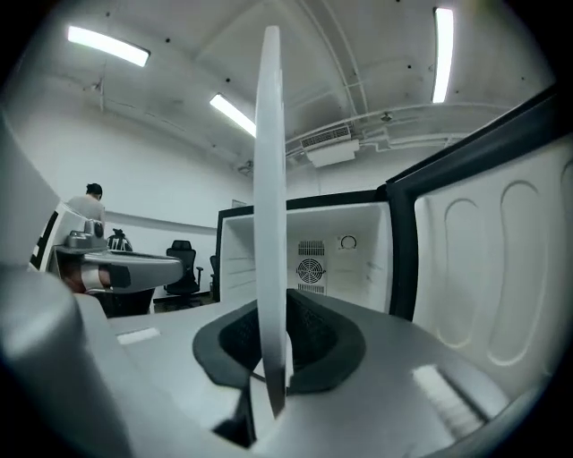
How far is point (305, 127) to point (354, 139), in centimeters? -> About 101 centimeters
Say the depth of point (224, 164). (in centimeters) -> About 292 centimeters
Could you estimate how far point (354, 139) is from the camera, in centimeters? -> About 198 centimeters
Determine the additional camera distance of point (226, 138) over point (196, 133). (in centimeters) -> About 42 centimeters
